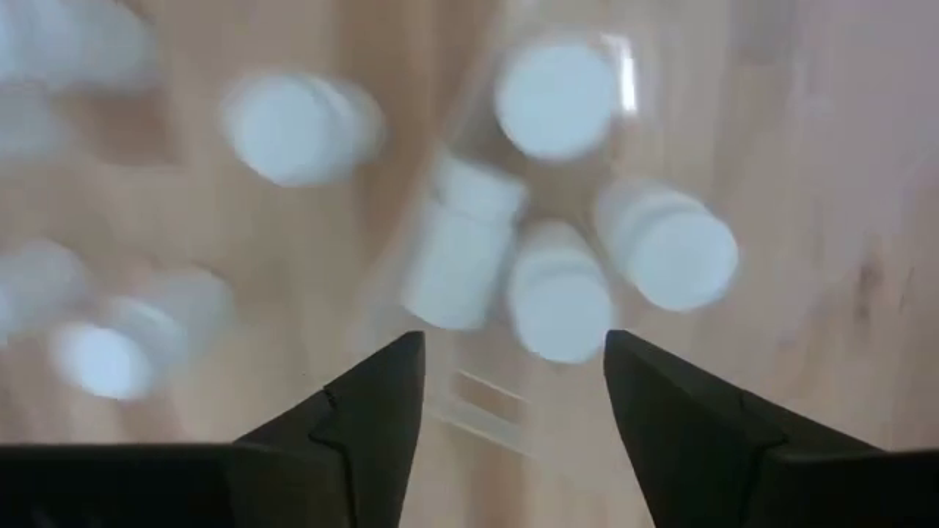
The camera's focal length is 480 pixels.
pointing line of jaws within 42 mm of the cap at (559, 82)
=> no
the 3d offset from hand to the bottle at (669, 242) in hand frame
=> right: 55 mm, up: 8 mm, forward: 56 mm
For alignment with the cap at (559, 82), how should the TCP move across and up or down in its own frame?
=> right: 16 mm, up: 58 mm
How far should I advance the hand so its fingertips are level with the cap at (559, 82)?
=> 61 mm
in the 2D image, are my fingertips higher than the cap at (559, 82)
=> no
